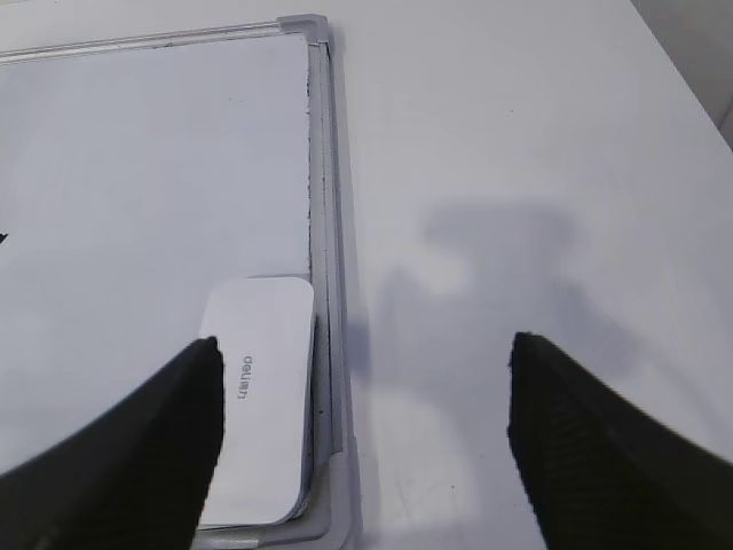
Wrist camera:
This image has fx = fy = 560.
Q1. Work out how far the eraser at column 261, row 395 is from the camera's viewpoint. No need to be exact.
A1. About 0.27 m.

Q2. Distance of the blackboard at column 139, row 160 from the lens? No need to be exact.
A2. About 0.43 m.

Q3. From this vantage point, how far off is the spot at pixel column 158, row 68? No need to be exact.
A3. About 0.50 m.

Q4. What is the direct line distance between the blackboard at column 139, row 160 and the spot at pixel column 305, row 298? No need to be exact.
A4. About 0.21 m.

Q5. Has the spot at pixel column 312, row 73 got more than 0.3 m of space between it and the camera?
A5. Yes.

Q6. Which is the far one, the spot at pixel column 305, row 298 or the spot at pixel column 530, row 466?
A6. The spot at pixel column 305, row 298.

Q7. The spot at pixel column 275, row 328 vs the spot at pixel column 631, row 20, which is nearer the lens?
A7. The spot at pixel column 275, row 328.

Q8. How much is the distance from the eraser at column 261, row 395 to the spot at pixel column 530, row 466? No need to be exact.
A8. About 0.19 m.

